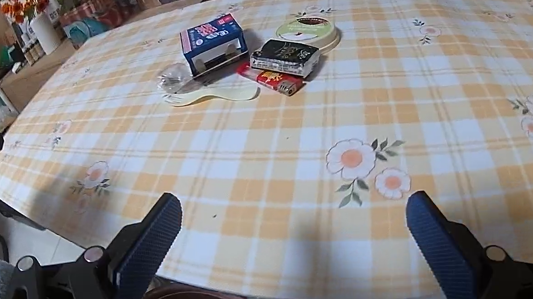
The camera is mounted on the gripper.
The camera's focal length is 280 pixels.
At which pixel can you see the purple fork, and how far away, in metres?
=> no purple fork visible
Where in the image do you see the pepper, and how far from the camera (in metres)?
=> pepper not visible
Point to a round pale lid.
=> <306, 31>
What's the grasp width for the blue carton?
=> 0.079 metres
